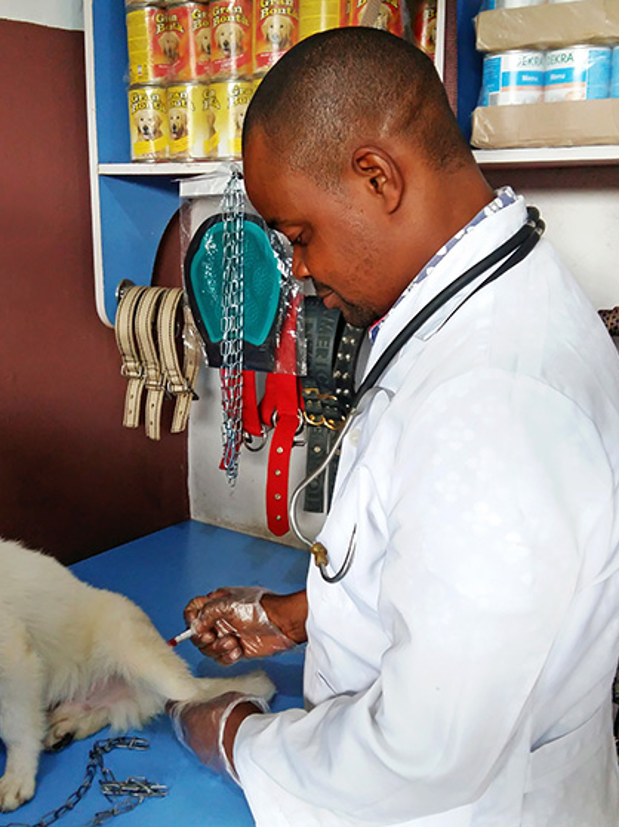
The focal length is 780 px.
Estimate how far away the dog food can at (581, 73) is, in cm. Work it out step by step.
Opposite edges: (544, 73), (610, 73)
Real size ≈ 8.1 cm
Size in the image = 610 - 544 = 66 px
Depth = focal length · real size / size in the image = 780 · 8.1 / 66 = 95.7 cm
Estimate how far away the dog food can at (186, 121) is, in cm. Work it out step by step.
Opposite edges: (187, 82), (191, 160)
Real size ≈ 13.7 cm
Size in the image = √((191 - 187)² + (160 - 82)²) = 78 px
Depth = focal length · real size / size in the image = 780 · 13.7 / 78 = 137.0 cm
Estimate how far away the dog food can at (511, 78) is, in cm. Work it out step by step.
Opposite edges: (481, 78), (544, 78)
Real size ≈ 7.9 cm
Size in the image = 544 - 481 = 63 px
Depth = focal length · real size / size in the image = 780 · 7.9 / 63 = 97.8 cm
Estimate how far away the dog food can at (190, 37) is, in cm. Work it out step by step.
Opposite edges: (187, 2), (187, 82)
Real size ≈ 14.0 cm
Size in the image = 82 - 2 = 80 px
Depth = focal length · real size / size in the image = 780 · 14.0 / 80 = 136.5 cm
